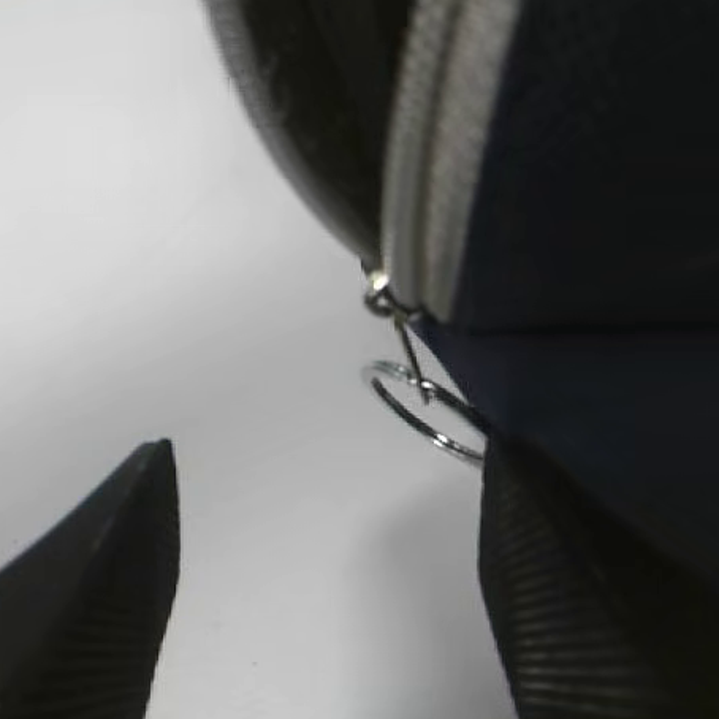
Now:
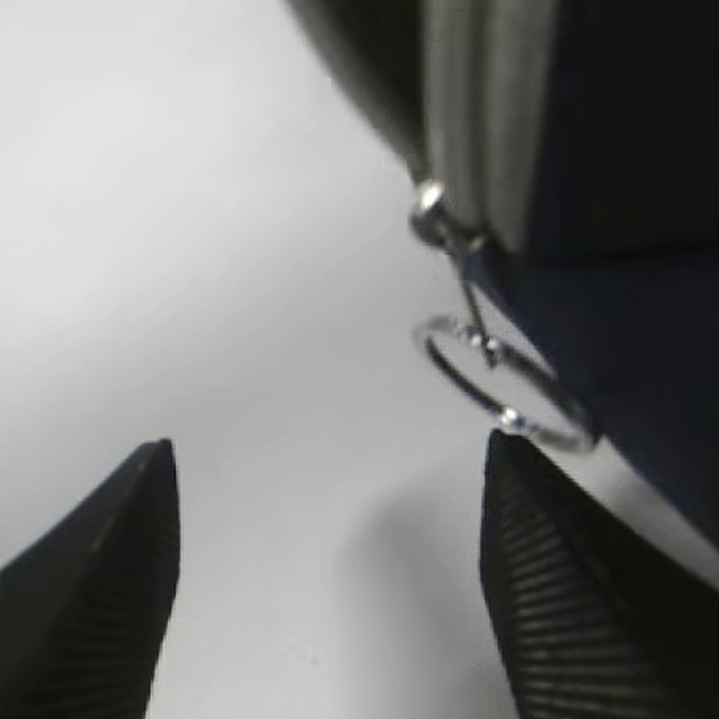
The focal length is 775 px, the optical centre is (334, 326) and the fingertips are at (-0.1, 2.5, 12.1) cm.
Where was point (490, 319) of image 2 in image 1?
[424, 366]
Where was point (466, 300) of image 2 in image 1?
[406, 352]
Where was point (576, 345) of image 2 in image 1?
[498, 391]
